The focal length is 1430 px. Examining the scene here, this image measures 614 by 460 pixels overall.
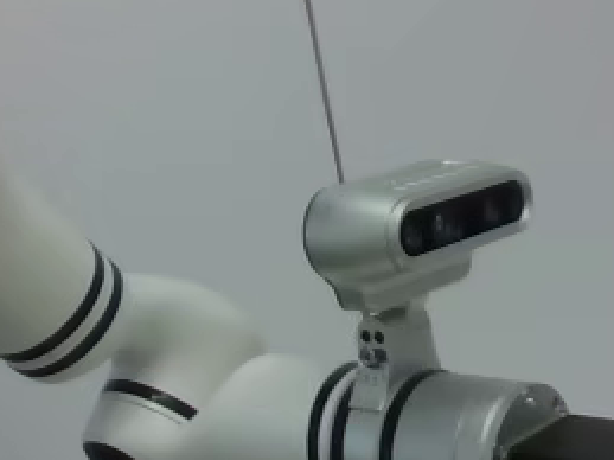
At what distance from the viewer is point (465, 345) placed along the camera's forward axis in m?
0.868

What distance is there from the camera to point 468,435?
0.527 m

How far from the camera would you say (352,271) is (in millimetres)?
533

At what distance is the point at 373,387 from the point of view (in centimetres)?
56.1

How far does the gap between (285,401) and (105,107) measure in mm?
300

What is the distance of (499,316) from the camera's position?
2.852ft

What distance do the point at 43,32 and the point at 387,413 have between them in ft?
1.234

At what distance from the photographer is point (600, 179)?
872 mm

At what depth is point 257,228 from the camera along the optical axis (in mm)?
848

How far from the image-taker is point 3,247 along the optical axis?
1.852ft

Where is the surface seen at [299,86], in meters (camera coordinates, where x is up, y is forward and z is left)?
(0.085, 0.846, 0.004)

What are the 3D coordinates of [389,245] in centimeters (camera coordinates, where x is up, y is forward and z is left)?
(-0.6, 51.4, -3.0)

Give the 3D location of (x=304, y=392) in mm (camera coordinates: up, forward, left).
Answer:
(-67, 591, 1)

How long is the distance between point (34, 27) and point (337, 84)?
0.583 feet

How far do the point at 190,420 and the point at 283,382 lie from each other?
4.8 cm

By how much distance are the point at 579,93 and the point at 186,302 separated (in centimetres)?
33.6

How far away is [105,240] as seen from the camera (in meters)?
0.838

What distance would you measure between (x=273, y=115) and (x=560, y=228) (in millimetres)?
188
